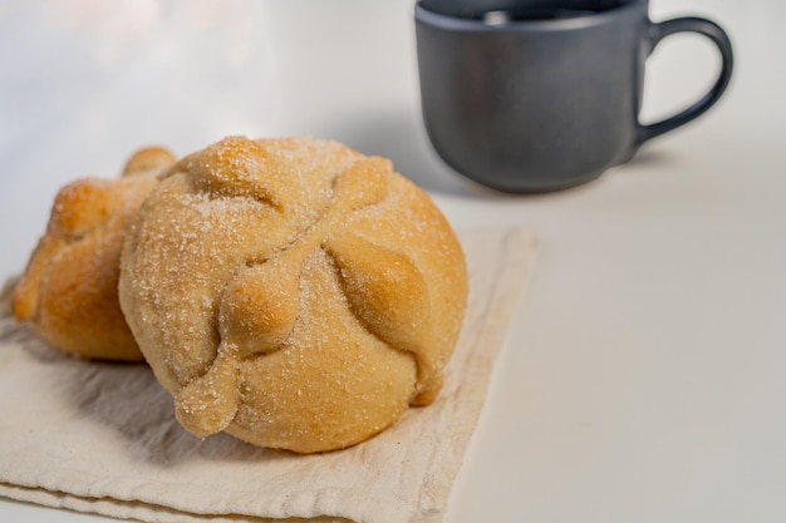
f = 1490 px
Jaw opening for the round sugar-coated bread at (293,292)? I'd estimate 0.113 m.
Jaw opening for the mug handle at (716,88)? I'd estimate 0.037 m.
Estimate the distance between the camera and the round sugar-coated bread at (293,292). Depth: 0.482 m.
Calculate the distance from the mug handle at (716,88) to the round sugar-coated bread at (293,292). My estimate is 0.268 m.
